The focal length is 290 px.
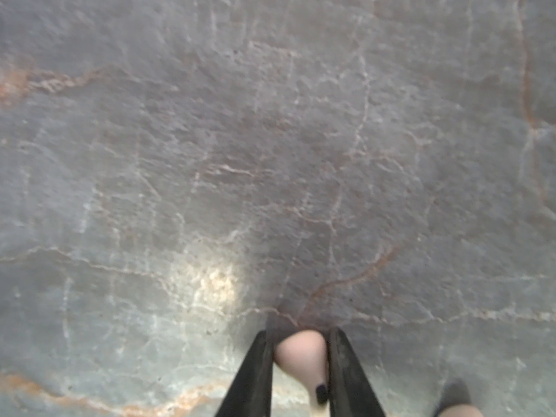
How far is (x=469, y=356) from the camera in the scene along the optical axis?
9.4cm

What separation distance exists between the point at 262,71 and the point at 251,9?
1.5 centimetres

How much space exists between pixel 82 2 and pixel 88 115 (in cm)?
2.9

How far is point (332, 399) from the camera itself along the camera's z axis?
9.0cm

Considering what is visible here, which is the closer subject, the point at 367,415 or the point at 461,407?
the point at 367,415

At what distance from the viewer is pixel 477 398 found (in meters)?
0.098

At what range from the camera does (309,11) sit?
75 millimetres

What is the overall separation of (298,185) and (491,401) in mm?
93

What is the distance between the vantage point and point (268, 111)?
8.3cm

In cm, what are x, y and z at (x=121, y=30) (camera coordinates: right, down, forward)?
(-4.4, -4.7, 8.2)

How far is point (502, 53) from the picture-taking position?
71mm

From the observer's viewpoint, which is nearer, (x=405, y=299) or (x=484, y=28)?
(x=484, y=28)

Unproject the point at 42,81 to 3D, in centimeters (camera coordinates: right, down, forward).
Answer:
(-7.0, -3.6, 8.9)

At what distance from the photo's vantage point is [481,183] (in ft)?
0.263

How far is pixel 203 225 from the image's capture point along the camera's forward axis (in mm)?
94

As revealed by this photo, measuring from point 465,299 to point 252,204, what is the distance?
0.234ft

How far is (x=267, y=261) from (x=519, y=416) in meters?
0.097

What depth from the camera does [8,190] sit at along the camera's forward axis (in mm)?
100

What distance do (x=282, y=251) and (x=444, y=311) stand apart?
5.4cm

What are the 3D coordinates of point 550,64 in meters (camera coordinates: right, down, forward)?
(0.072, -0.036, 0.070)

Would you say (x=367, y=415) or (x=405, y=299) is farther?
(x=405, y=299)
